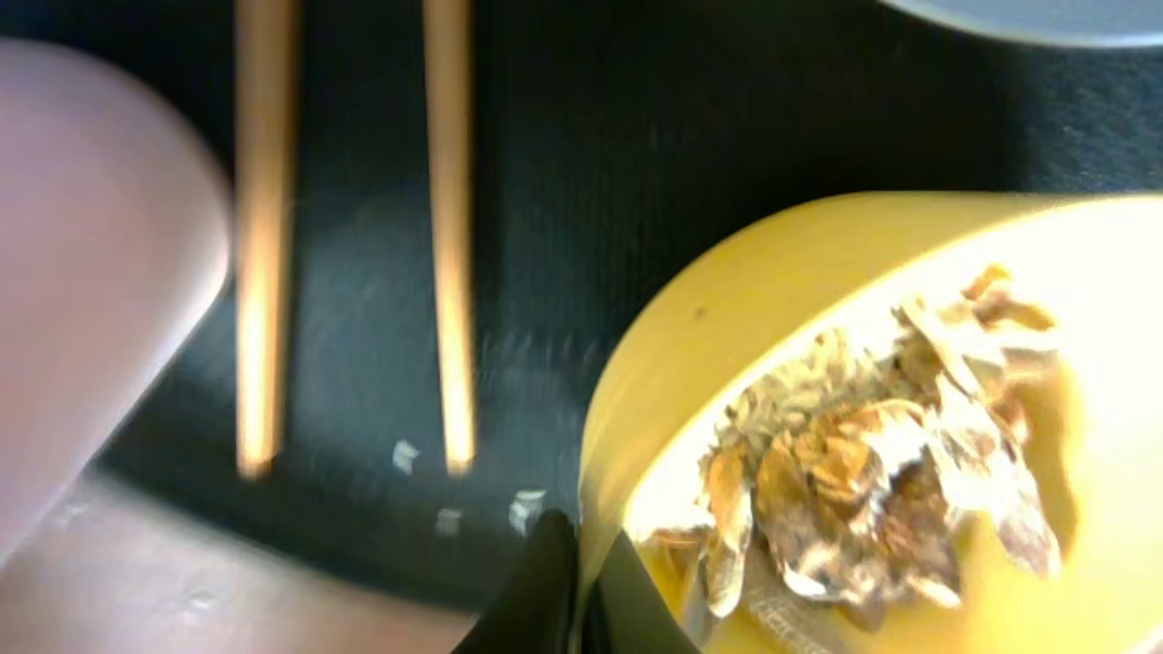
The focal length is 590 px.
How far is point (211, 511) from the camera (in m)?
0.158
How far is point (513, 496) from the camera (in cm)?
15.1
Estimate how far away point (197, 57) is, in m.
0.103
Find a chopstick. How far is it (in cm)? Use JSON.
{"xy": [264, 37], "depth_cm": 10.1}
